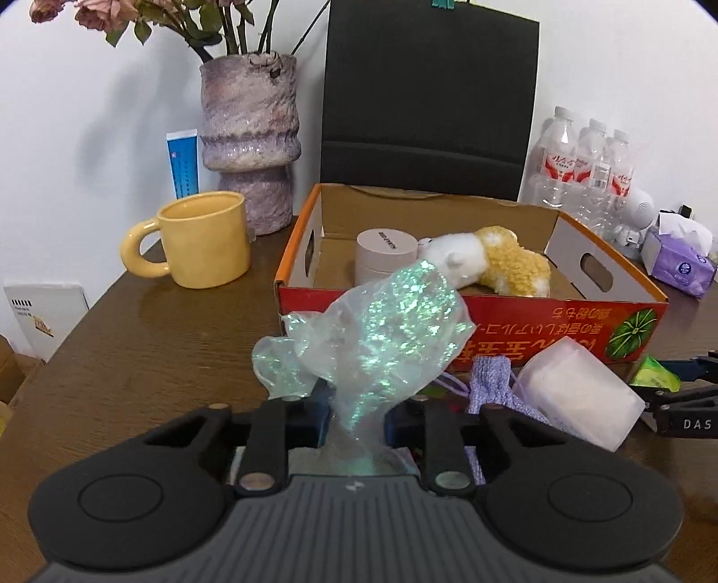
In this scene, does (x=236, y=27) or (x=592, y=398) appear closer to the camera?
(x=592, y=398)

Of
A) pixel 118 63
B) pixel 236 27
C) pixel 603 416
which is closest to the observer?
pixel 603 416

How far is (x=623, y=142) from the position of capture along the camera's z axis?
0.395 metres

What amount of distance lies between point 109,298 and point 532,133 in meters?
0.632

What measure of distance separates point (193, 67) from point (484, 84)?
419 millimetres

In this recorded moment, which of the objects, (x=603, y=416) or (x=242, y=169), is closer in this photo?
(x=603, y=416)

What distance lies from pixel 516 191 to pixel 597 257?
13.2 centimetres

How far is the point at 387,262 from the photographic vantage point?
0.277 metres

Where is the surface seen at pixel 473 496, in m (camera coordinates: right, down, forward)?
(0.023, 0.038, 0.055)

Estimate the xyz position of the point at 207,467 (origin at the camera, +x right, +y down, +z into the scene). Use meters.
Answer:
(-0.035, 0.039, 0.066)

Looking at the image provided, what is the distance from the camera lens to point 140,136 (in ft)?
1.411

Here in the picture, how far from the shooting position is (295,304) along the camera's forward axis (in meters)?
0.194

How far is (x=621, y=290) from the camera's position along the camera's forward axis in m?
0.266

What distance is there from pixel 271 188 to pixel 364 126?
143mm

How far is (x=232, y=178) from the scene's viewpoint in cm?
38.1

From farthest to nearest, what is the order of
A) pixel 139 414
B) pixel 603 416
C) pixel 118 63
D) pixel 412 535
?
pixel 118 63 → pixel 139 414 → pixel 603 416 → pixel 412 535

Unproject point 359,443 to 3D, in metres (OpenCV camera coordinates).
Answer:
(0.001, 0.051, 0.113)

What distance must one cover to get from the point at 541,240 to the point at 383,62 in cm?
30.7

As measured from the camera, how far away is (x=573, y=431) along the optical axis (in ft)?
0.504

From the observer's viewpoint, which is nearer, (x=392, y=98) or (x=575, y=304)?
(x=575, y=304)

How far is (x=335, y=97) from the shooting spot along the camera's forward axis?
1.062ft

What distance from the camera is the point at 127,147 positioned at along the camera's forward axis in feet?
1.434

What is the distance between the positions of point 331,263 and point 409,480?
1.031 feet
